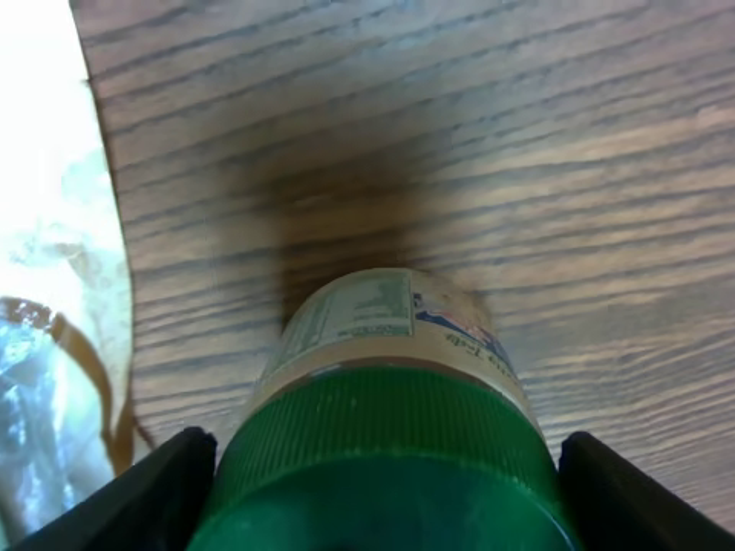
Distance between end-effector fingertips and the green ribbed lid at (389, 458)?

~1.0 in.

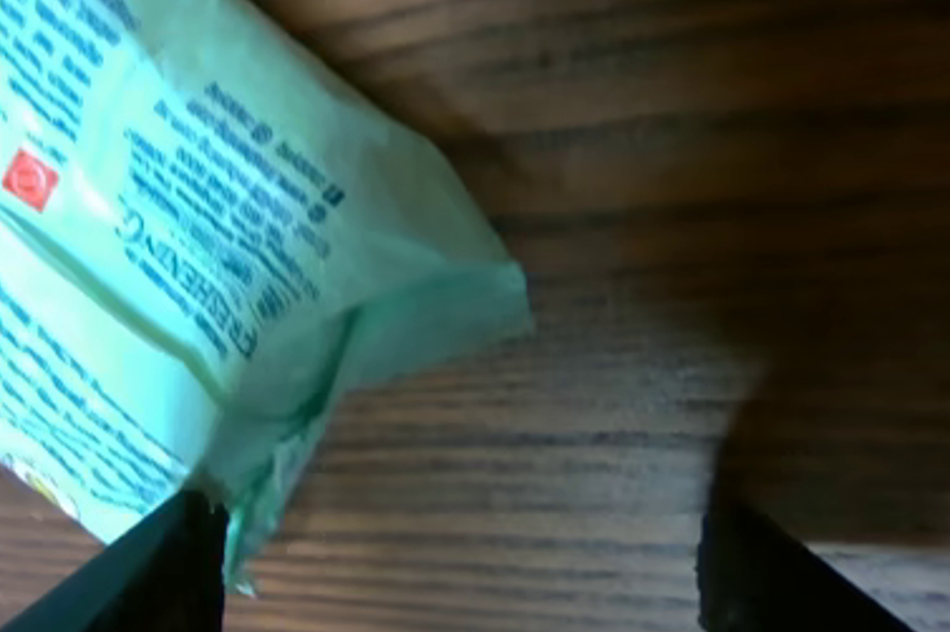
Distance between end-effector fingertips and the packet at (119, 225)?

~2.1 in.

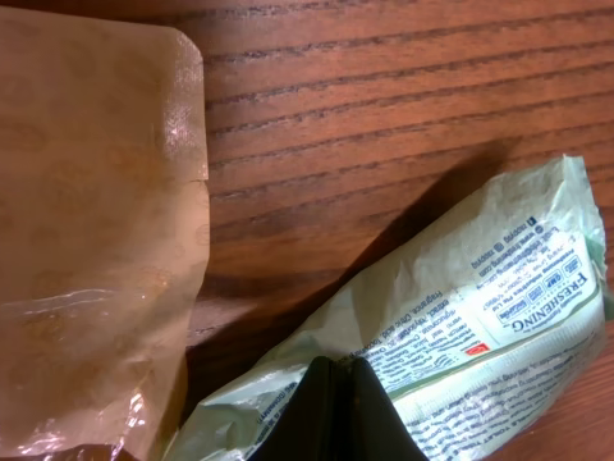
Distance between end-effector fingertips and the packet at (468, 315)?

~1.3 in.

